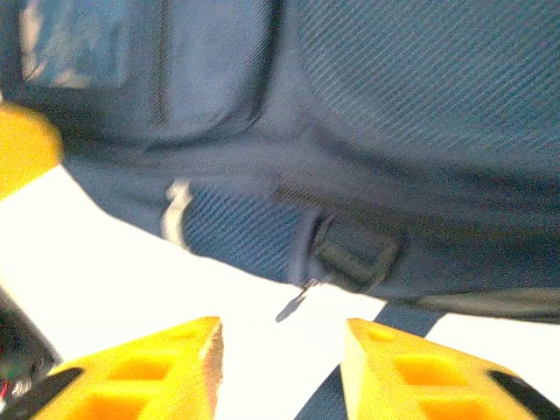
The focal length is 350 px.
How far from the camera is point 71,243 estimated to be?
30.7 centimetres

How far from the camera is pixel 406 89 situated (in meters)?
0.112

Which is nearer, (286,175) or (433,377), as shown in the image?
(433,377)

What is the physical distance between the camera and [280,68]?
0.422 feet

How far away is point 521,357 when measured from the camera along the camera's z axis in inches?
6.08

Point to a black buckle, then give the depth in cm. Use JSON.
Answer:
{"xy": [354, 254], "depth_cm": 15.0}

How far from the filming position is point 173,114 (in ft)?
0.505

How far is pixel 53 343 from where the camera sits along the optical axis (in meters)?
0.307

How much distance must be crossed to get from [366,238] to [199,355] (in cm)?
9.6

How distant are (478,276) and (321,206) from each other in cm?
6.8

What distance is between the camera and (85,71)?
176 mm

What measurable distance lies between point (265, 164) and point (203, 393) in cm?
9.4

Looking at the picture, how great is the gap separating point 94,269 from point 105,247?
0.023m

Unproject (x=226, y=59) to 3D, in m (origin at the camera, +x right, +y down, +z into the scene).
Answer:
(-0.020, -0.059, 0.134)

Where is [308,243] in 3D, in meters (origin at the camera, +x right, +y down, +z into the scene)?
(0.014, 0.015, 0.156)

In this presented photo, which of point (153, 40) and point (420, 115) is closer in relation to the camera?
point (420, 115)

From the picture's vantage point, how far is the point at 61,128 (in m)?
0.186

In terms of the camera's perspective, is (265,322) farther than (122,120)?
Yes
